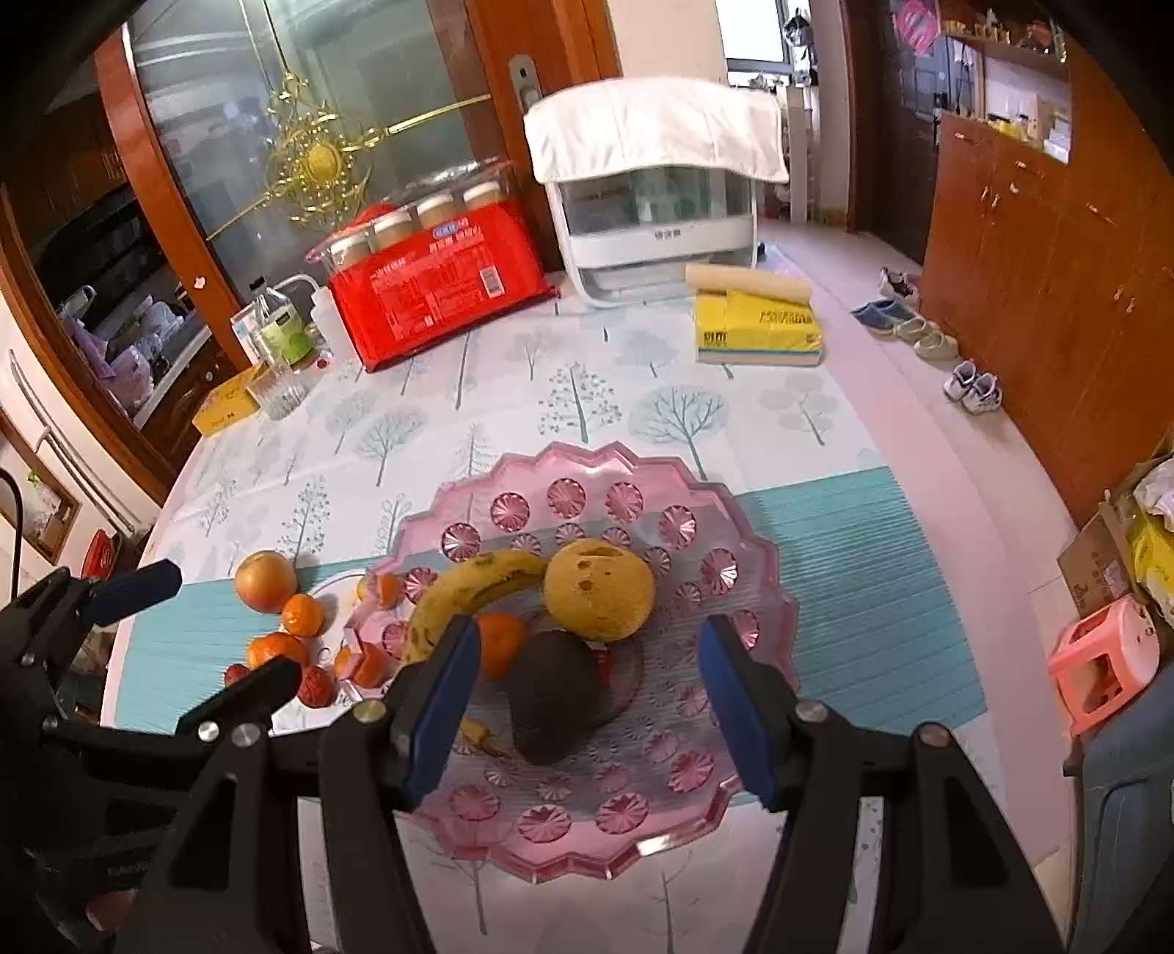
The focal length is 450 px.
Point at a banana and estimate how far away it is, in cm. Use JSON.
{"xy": [467, 588], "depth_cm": 28.4}
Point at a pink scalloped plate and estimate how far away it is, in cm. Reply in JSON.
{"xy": [650, 783], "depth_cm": 20.9}
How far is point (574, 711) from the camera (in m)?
0.229
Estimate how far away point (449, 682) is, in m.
0.087
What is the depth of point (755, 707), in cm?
7.5
